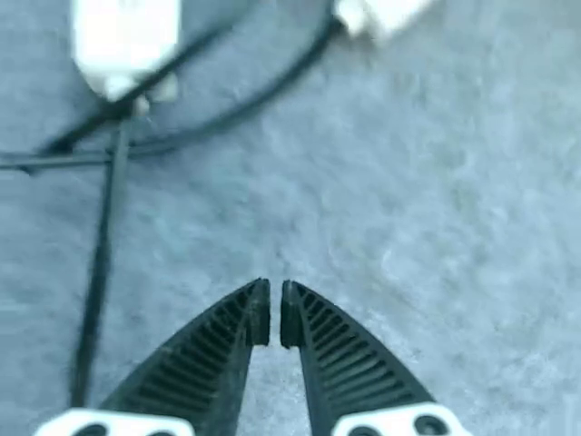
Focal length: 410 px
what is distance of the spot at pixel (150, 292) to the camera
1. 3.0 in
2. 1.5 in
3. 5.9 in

3

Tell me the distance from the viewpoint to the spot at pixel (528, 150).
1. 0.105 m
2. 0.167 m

2

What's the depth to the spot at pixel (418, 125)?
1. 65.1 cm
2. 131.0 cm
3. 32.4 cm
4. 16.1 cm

4

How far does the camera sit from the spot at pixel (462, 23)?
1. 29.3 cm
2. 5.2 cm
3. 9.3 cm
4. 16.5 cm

4

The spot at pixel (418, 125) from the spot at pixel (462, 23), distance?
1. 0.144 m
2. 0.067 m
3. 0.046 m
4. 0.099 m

3

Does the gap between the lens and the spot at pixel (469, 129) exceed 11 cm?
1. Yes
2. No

1

